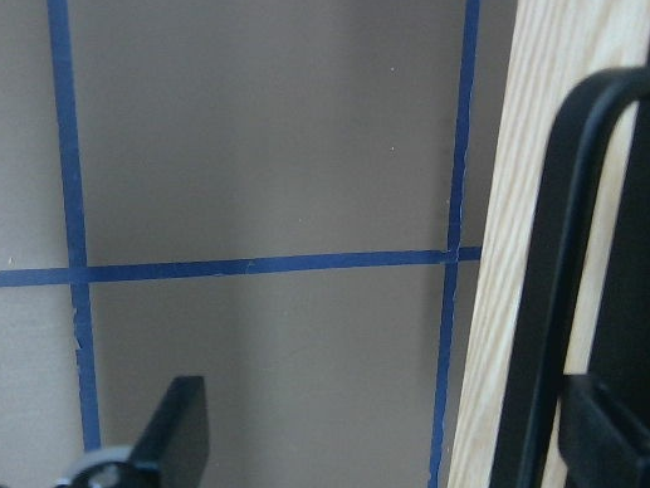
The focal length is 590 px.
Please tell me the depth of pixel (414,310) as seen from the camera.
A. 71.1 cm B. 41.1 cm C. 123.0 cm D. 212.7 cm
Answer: B
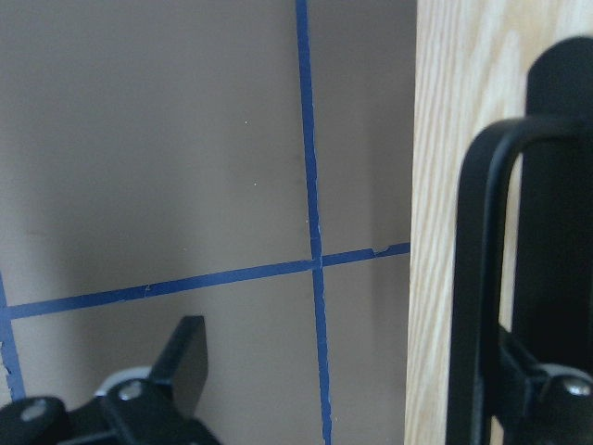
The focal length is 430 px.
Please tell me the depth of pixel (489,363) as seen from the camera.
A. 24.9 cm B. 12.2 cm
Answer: B
